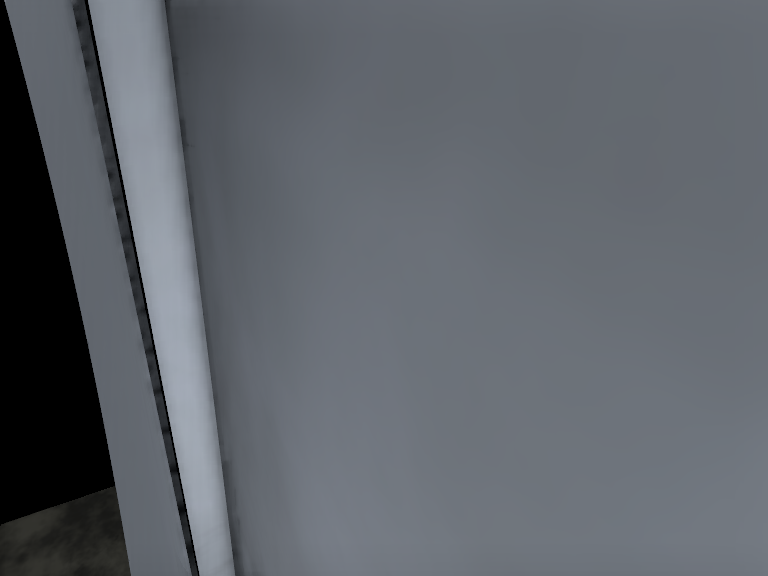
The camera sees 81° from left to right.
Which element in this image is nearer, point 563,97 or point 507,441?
point 563,97

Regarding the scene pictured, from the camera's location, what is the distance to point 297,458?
481 millimetres

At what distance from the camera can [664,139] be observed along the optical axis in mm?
111

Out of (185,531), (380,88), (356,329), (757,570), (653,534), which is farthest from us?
(185,531)

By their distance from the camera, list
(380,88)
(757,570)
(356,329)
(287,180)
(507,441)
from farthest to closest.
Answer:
1. (287,180)
2. (356,329)
3. (380,88)
4. (507,441)
5. (757,570)

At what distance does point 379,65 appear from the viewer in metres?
0.212

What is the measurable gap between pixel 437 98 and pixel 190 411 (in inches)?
41.75

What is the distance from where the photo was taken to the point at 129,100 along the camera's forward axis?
711 mm

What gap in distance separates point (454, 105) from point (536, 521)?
163 mm

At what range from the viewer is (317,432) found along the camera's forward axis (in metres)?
0.402

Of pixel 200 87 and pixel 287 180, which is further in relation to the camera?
pixel 200 87

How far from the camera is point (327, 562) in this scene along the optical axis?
452mm

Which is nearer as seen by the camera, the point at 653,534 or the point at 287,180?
the point at 653,534

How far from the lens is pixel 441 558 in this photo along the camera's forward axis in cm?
24.6

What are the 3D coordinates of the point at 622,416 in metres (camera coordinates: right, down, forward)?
(0.071, 0.038, 0.134)

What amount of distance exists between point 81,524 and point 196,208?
2.568m

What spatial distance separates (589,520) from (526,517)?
1.29 inches

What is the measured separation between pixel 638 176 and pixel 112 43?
79.4cm

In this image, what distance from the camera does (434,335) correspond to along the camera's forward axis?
21.3 cm

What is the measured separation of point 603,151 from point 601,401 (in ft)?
0.244

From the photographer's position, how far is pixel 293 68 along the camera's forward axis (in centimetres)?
30.1

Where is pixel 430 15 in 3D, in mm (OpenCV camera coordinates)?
(18, -106, 175)

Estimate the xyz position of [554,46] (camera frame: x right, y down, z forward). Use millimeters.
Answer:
(50, -70, 132)
